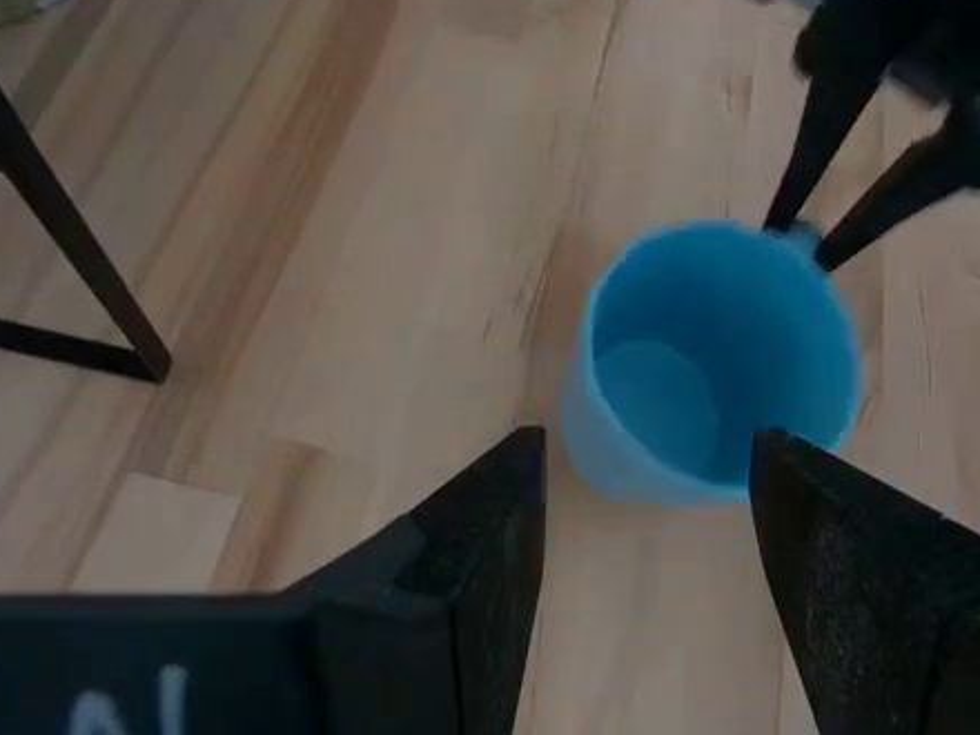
left shift needed to align gripper with the blue mug @ <720, 368>? True or false?
False.
Along the gripper's pointing direction, how far is the fingertip plane from the blue mug @ <720, 368>, in cm? Round it.
~18 cm.
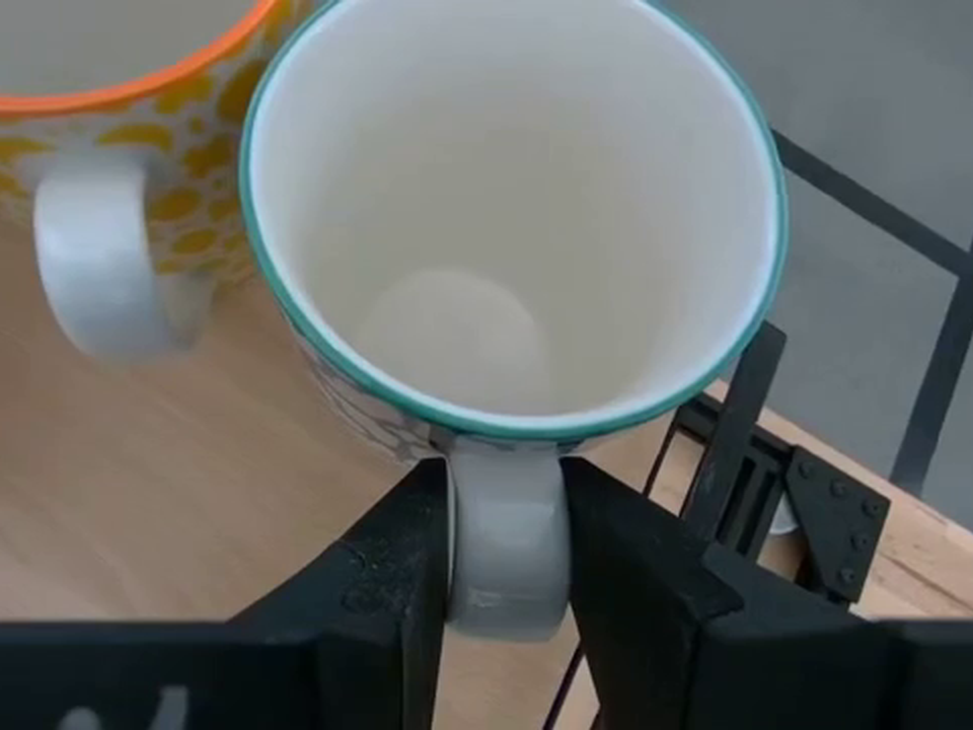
Along the gripper's pointing direction, how far is the fingertip plane from the teal-rimmed mug @ <511, 224>, in cm? Round it.
~6 cm.
